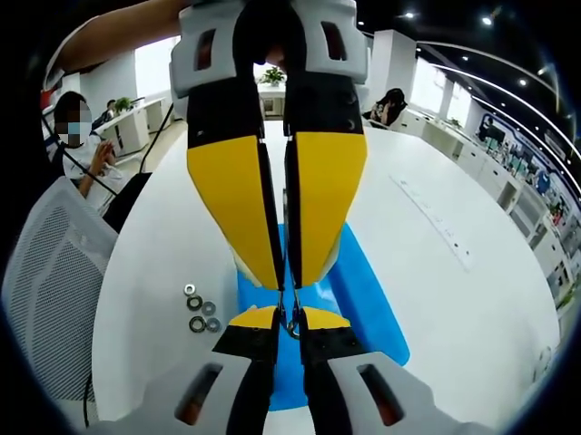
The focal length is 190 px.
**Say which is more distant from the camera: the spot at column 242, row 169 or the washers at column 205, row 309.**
the washers at column 205, row 309

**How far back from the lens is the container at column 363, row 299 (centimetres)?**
16.8 centimeters

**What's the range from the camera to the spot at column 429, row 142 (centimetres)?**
216.1 centimeters

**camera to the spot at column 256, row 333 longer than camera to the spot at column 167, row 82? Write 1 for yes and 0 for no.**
0

